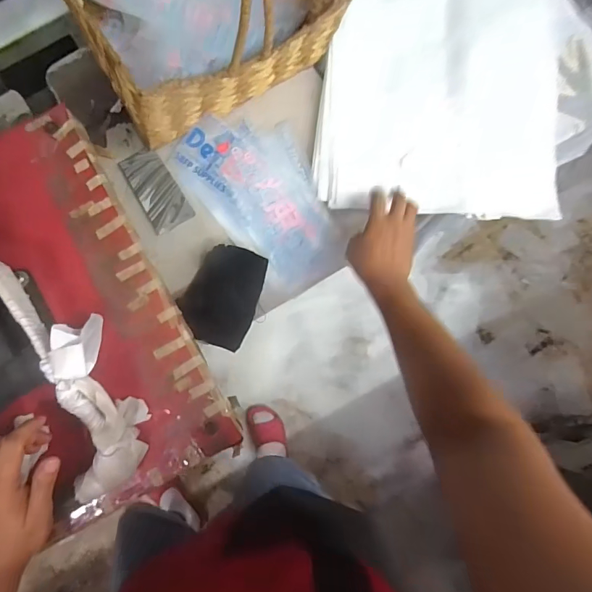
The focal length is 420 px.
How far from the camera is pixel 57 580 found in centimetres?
115.8

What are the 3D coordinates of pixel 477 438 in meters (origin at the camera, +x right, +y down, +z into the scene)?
(0.146, 0.121, 0.376)

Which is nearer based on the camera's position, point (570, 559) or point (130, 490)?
point (570, 559)

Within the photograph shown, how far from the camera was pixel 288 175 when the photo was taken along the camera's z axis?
2.252 ft

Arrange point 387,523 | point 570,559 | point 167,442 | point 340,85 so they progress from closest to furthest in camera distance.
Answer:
point 570,559
point 167,442
point 340,85
point 387,523

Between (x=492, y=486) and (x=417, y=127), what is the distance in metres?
0.565

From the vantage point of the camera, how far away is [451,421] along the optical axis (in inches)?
15.78

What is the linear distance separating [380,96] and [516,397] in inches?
46.15

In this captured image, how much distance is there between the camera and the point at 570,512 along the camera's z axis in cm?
31.2

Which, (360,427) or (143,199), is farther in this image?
(360,427)

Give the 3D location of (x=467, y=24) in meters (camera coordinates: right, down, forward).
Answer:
(0.267, -0.443, 0.755)

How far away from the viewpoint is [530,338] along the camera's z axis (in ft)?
5.026

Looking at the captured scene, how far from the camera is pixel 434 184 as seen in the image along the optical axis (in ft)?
2.320

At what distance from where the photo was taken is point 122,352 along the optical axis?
0.460 meters

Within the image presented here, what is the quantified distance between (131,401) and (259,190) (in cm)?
39.5

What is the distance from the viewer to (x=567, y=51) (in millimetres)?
801

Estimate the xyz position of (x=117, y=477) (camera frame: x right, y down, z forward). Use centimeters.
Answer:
(-19.2, 19.4, 41.0)

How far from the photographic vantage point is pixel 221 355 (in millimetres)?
1348

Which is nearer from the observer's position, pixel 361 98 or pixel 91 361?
pixel 91 361

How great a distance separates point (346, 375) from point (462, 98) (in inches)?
36.65

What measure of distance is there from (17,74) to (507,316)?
1539 mm

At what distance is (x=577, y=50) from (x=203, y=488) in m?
1.375

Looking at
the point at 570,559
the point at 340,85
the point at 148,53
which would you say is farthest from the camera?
the point at 340,85
